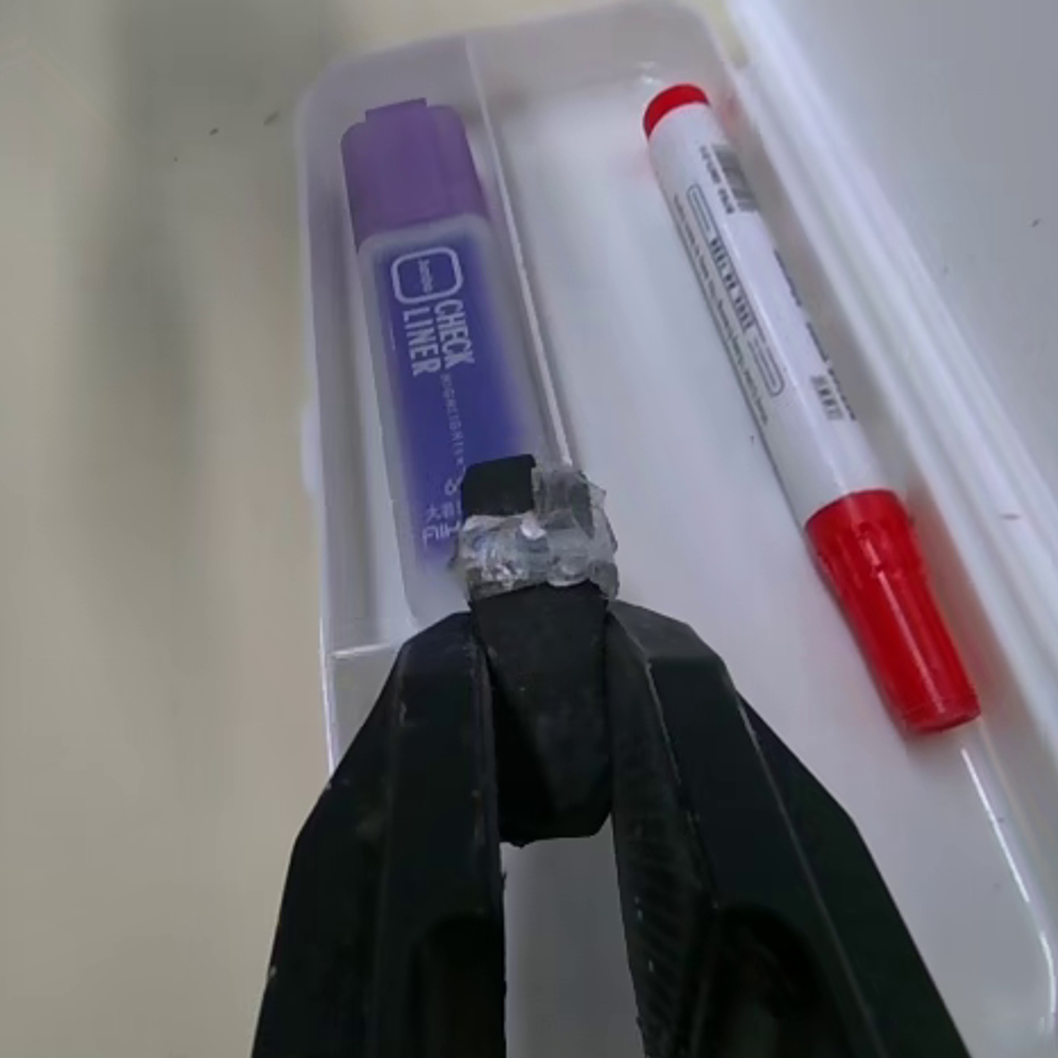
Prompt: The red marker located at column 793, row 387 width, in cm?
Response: 1.4 centimeters

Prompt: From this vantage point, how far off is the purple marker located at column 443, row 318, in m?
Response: 0.147 meters

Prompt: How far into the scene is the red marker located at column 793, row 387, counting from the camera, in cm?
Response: 14.6 centimeters

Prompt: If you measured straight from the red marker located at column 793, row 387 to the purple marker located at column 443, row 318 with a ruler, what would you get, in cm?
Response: 5.8 centimeters

